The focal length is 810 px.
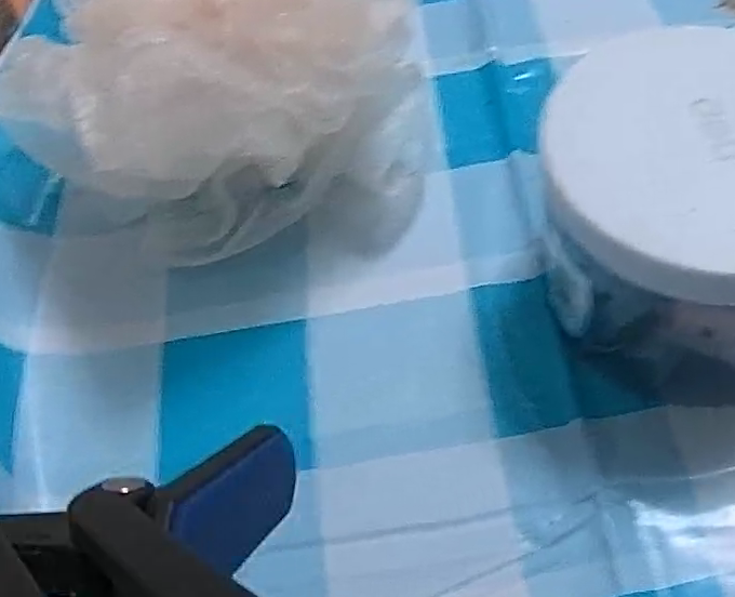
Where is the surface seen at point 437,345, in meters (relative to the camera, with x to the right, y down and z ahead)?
(0.022, 0.015, 0.258)

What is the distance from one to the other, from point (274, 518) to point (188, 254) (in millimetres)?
177

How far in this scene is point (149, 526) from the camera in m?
0.09

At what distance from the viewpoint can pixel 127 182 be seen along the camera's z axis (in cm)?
24.8

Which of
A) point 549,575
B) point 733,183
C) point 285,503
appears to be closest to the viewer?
point 285,503

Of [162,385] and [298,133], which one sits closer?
[298,133]

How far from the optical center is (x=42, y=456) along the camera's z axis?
26.0 centimetres

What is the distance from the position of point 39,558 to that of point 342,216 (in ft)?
0.71

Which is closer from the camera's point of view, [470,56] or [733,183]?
[733,183]

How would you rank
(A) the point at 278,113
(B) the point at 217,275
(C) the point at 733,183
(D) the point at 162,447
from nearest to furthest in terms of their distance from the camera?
(C) the point at 733,183, (A) the point at 278,113, (D) the point at 162,447, (B) the point at 217,275

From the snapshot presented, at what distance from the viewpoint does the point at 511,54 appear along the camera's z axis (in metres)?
0.33

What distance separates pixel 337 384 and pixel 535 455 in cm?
6.7

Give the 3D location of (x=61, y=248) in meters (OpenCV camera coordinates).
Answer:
(-0.126, -0.018, 0.313)

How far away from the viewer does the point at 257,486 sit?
0.13 metres

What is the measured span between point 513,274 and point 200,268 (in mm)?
115

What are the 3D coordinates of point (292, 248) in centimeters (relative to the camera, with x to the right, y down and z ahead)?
(-2.8, -1.8, 29.4)

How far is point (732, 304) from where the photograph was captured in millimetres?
180

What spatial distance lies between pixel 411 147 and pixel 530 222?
6.1 cm

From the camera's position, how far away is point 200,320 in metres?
0.28

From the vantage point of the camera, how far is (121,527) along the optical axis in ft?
0.29

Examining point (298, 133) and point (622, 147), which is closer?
point (622, 147)

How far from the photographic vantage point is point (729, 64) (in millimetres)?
210

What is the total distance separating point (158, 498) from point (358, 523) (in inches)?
5.19
